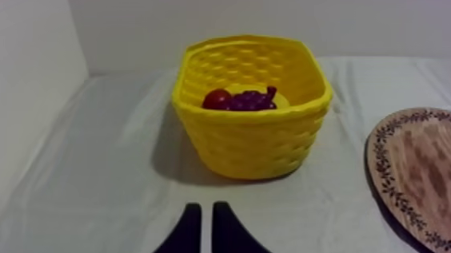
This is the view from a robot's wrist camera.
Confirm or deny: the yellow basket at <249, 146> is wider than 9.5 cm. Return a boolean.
True
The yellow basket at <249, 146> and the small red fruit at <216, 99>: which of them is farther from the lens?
small red fruit
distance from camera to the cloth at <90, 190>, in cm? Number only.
41.9
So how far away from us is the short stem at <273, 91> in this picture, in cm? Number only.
46.5
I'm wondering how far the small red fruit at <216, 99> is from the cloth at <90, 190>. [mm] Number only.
231
